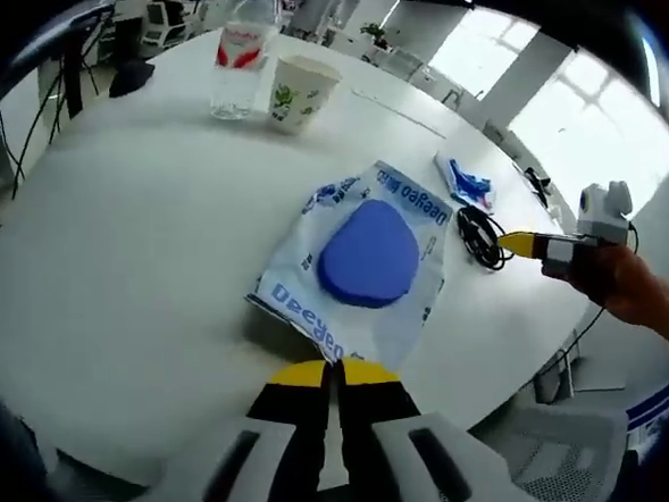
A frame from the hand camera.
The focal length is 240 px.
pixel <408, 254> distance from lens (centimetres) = 20
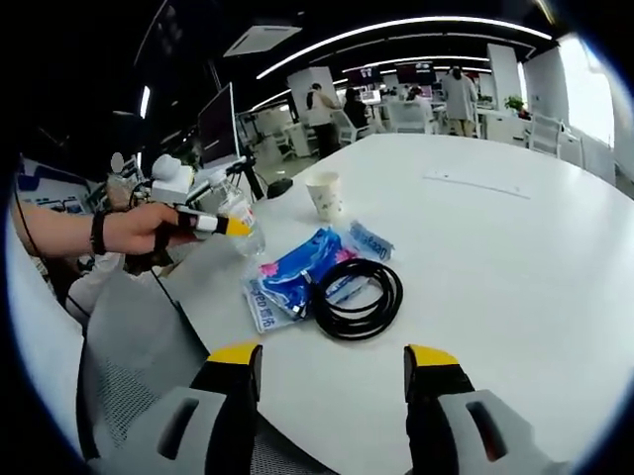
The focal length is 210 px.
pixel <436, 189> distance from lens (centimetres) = 42
